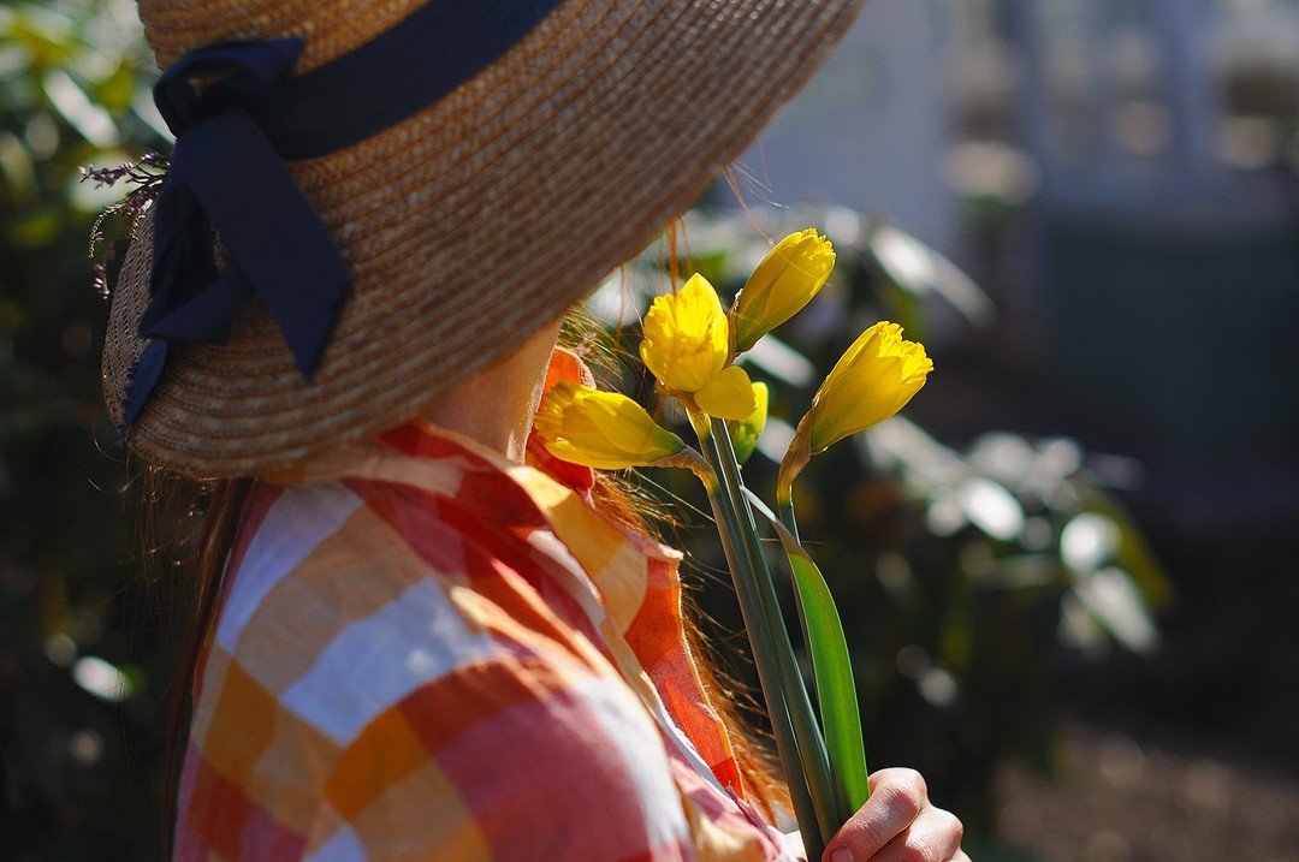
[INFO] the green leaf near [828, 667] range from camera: 105 centimeters
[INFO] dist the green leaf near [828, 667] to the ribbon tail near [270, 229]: 33 centimeters
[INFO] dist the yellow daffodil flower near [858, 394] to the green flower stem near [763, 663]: 13 centimeters
